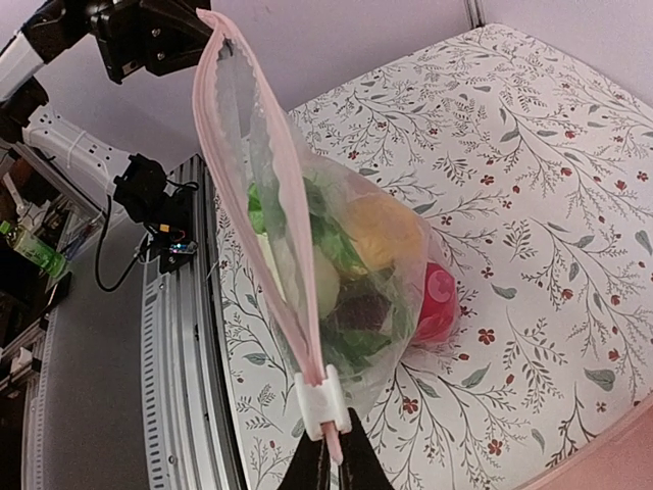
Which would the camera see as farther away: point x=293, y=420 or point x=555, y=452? The more distant is point x=293, y=420.
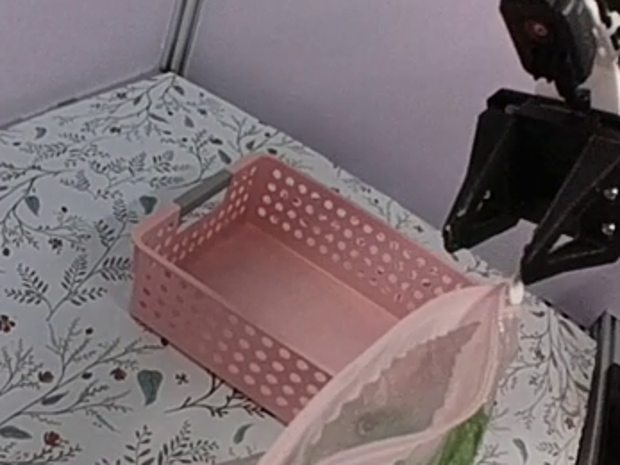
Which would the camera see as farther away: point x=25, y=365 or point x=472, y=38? The more distant is point x=472, y=38.
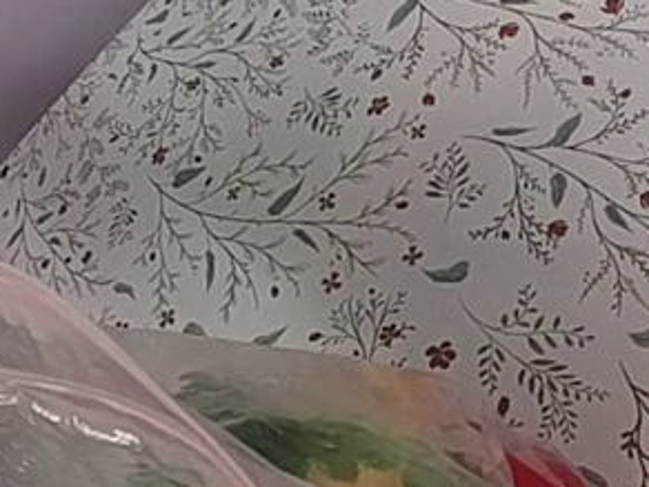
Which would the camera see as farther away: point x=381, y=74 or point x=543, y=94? The more distant is point x=381, y=74.
